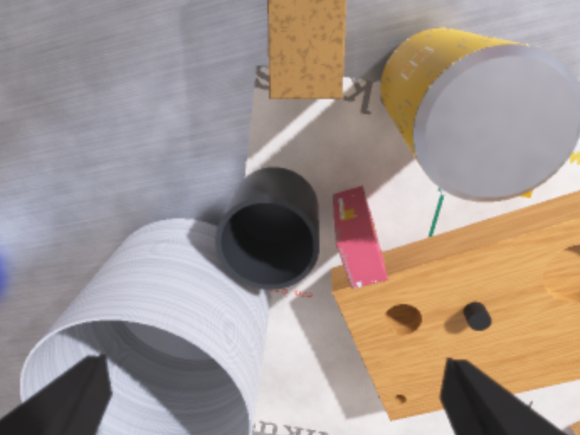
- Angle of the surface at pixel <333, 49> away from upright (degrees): 89
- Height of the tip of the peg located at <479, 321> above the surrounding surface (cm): 1.2
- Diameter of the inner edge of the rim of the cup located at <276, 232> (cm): 5.9
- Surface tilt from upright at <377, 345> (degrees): 90
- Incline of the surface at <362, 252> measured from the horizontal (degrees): 0
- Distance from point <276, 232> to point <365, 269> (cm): 9.4
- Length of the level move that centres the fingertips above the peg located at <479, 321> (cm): 17.0
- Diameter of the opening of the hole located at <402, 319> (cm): 2.7
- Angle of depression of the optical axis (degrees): 64
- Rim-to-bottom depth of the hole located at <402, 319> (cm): 2.1
